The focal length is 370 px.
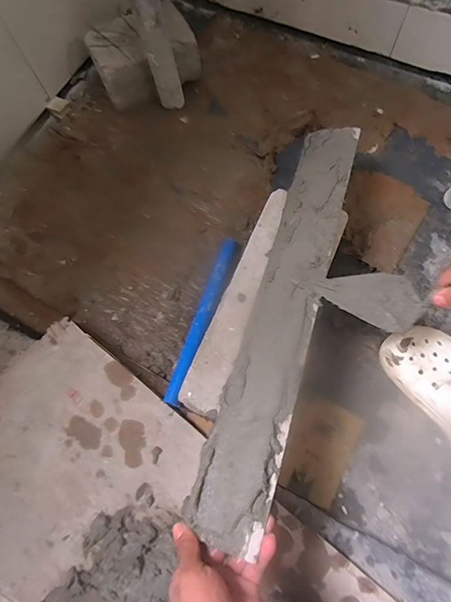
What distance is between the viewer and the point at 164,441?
51.5cm

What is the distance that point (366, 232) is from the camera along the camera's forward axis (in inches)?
25.48

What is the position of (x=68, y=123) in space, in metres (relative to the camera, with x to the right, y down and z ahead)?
(-0.332, -0.374, 0.774)

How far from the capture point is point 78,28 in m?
0.73

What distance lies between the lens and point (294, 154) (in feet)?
2.30

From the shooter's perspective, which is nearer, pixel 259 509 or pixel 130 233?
pixel 259 509

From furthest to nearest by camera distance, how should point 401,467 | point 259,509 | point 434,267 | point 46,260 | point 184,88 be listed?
point 184,88 → point 46,260 → point 434,267 → point 401,467 → point 259,509

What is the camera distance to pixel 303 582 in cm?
45.4

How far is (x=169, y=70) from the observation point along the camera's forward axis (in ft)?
2.30

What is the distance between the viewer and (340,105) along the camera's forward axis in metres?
0.74

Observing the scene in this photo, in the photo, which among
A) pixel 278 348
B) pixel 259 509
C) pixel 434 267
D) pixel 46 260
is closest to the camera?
pixel 259 509

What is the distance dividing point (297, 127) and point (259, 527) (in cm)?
68.2

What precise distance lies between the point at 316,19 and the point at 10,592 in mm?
1106

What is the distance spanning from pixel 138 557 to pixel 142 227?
516mm

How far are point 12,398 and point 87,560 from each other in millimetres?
248

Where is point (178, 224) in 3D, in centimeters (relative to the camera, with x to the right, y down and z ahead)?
(-8.8, -14.3, 68.5)

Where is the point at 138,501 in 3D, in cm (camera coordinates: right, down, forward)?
(-11.8, 27.2, 49.6)

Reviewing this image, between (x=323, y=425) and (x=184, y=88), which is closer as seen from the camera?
(x=323, y=425)

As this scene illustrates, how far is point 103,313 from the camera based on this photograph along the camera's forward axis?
64.2cm

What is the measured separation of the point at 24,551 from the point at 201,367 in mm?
344

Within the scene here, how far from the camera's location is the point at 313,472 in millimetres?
524

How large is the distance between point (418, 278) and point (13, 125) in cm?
84.4

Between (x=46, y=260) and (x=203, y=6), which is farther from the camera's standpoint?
(x=203, y=6)
